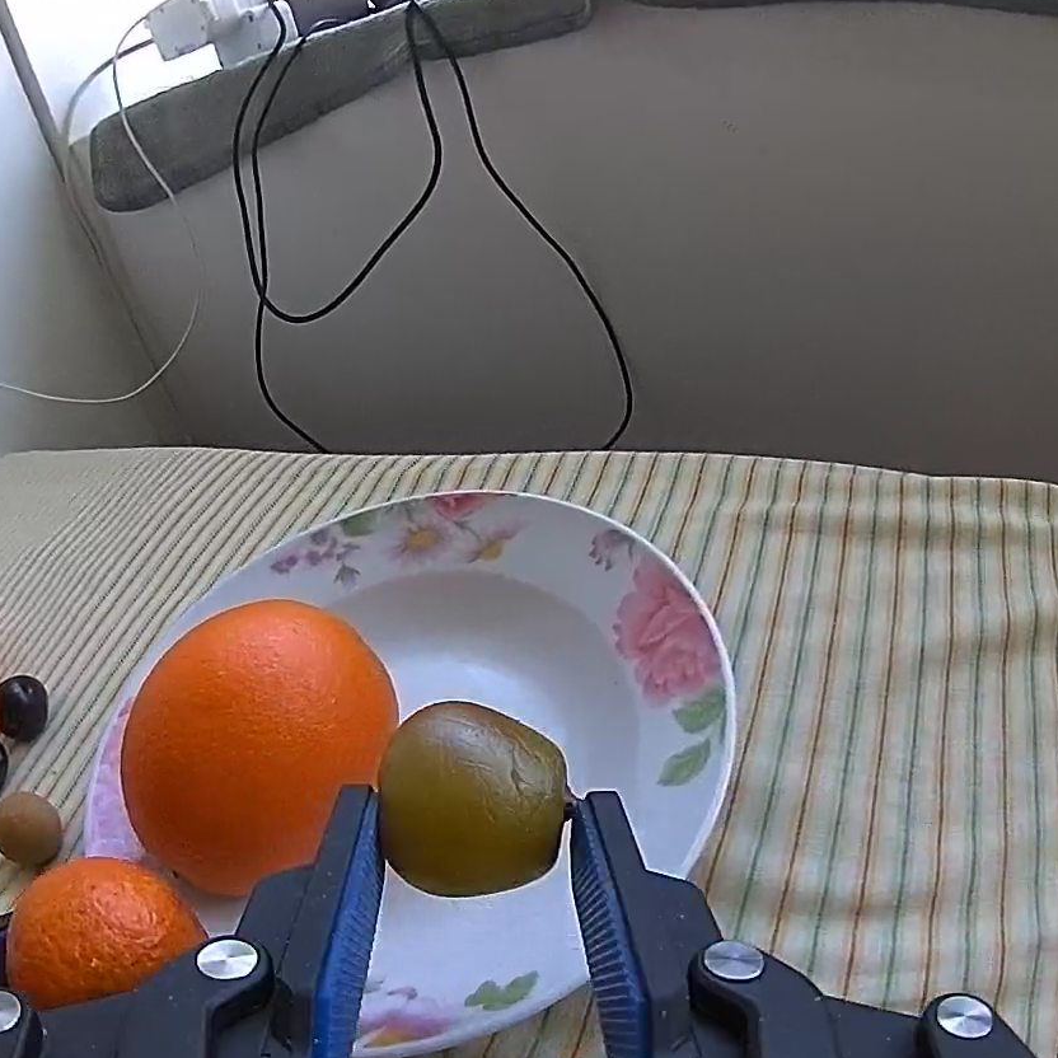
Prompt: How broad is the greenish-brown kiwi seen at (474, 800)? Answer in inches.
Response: 1.1 in

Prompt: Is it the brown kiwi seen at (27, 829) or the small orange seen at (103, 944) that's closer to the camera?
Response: The small orange

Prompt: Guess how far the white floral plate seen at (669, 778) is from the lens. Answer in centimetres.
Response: 17.2 cm

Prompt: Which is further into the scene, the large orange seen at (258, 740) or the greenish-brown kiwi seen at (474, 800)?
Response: The large orange

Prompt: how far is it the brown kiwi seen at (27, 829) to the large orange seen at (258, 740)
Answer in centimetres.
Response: 12.3 cm

